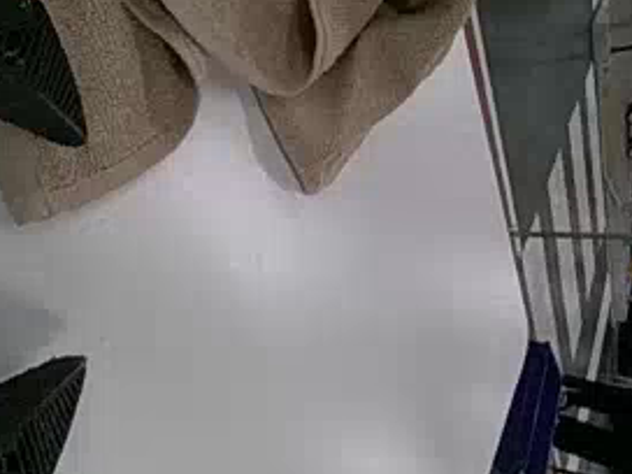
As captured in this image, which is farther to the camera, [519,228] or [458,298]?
[519,228]

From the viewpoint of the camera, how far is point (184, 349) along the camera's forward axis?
239 millimetres

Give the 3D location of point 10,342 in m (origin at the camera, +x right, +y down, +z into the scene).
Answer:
(-0.111, 0.038, 0.173)

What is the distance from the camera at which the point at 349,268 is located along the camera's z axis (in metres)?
0.355

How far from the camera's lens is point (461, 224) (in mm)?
519

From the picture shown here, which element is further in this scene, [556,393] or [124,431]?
[556,393]

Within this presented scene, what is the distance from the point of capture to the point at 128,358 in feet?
0.702

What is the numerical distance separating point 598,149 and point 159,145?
6755mm

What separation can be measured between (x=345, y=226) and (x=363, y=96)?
97mm

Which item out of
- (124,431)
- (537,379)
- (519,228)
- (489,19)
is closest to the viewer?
(124,431)

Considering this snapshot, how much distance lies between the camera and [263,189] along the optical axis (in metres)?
0.281

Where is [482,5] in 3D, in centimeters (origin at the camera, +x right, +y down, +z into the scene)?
(93.4, -131.0, 295.4)

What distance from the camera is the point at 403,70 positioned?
0.937ft

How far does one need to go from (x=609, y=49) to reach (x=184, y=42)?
7129 mm

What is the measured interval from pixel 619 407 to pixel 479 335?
4148 mm

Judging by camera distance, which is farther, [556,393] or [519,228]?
[519,228]

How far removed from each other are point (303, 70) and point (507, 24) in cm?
355.2

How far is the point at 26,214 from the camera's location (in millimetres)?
174

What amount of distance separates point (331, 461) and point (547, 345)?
1.980 metres

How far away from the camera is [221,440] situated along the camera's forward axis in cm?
25.9

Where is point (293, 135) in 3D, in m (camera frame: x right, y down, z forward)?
(-0.013, -0.055, 0.277)

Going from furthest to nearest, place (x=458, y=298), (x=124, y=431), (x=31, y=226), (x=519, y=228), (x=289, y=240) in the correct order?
(x=519, y=228)
(x=458, y=298)
(x=289, y=240)
(x=124, y=431)
(x=31, y=226)

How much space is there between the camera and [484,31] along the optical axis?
2984mm
